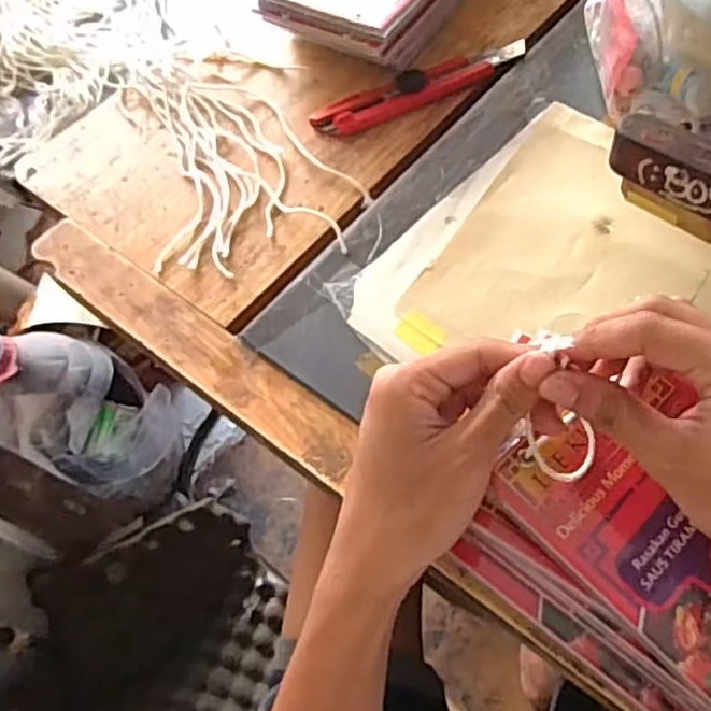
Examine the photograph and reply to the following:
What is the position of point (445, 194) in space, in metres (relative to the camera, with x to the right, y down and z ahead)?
(0.061, -0.107, 0.463)

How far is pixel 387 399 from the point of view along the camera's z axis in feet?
0.981

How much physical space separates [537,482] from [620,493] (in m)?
0.038

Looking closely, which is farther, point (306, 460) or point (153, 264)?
point (153, 264)

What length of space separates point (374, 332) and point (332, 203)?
0.110 m

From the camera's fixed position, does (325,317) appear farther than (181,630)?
No

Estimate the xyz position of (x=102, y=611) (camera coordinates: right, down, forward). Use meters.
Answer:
(-0.355, 0.369, 1.132)

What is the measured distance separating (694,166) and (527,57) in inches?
8.56

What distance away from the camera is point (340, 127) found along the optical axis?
49.8cm

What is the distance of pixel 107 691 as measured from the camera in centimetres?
112.4

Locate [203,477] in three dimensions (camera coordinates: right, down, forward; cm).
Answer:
(-25.8, 21.3, 134.6)

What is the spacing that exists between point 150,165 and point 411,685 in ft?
1.444

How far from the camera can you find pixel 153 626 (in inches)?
45.51

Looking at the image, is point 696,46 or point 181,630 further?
point 181,630

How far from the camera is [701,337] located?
25.4 centimetres

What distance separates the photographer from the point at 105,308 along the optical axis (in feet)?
1.515

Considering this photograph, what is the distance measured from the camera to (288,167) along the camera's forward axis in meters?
0.499

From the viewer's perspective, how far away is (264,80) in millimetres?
553

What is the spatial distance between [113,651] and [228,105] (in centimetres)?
89.0

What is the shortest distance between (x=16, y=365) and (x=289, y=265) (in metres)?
0.710

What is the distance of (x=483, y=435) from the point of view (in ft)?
0.958

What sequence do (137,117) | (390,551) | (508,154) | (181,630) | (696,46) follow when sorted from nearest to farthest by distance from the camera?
(390,551) < (696,46) < (508,154) < (137,117) < (181,630)

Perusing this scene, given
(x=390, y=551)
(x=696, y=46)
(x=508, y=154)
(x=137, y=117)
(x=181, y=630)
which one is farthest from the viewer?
(x=181, y=630)
